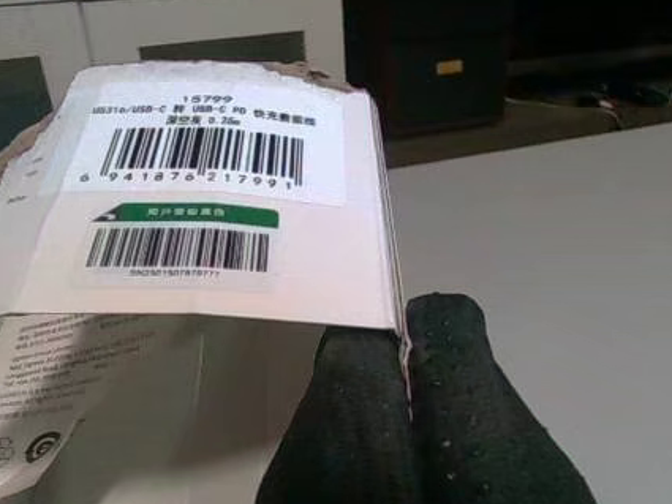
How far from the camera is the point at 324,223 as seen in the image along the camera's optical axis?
0.104m

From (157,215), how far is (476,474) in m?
0.062

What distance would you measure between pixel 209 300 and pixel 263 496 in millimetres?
32

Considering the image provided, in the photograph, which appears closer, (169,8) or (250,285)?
(250,285)

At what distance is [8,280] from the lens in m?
0.094

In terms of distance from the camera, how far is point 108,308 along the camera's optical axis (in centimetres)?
9.0

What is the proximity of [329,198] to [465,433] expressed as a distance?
5.4 cm

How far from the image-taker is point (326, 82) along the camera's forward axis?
131mm

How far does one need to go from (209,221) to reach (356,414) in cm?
4.4

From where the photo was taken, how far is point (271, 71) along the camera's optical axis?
0.129 meters

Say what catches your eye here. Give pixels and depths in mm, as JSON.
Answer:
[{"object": "torn cardboard box", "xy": [173, 244], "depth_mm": 96}]

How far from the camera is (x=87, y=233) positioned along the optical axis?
98 millimetres

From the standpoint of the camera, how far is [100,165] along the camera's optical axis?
10.8 centimetres

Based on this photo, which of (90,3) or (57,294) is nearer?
(57,294)

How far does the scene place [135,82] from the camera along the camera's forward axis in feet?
0.403

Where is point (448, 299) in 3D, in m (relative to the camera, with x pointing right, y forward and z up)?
(0.017, 0.100, -0.007)

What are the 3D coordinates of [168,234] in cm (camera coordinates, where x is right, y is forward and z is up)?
(-2.5, 9.7, 0.3)

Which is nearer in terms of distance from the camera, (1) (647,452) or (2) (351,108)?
(2) (351,108)
